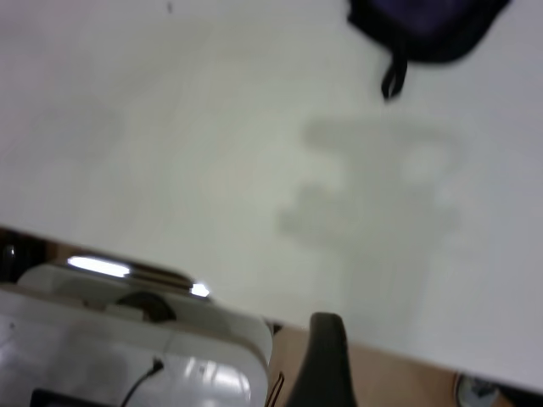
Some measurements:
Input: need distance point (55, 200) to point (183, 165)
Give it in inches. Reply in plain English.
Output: Taking depth into account, point (55, 200) and point (183, 165) are 5.1 in apart.
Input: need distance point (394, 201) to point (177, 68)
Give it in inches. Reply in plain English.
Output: Taking depth into account, point (394, 201) and point (177, 68) are 9.3 in apart.
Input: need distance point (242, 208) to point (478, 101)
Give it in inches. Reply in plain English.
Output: Taking depth into account, point (242, 208) and point (478, 101) are 9.3 in apart.
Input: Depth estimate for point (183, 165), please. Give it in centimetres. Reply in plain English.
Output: The range from the camera to point (183, 165) is 49.1 cm.
